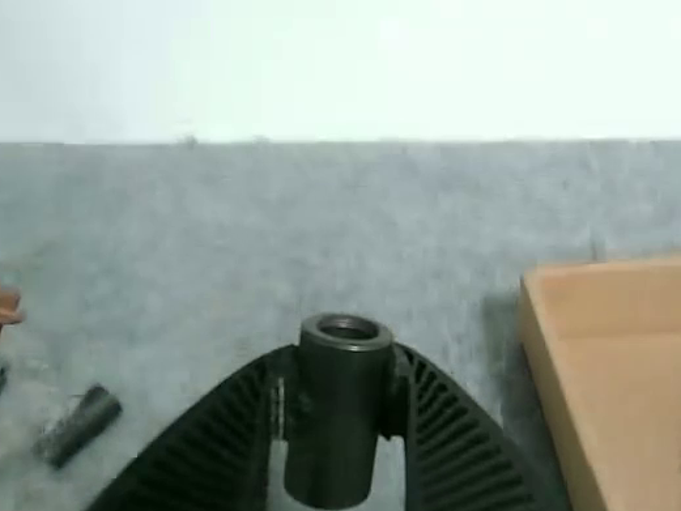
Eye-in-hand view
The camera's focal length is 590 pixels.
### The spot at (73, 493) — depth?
23.3 cm

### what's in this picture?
Black ribbed gripper fingers hold a dark hollow metal cylinder over a grey surface, with a similar dark cylinder lying at the lower left, part of an orange-brown object at the left edge, and a tan open box or tray on the right.

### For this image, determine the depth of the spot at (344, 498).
12.6 cm

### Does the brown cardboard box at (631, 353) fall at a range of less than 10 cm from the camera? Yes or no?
no

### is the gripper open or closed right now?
It's closed on a dark cylindrical part.

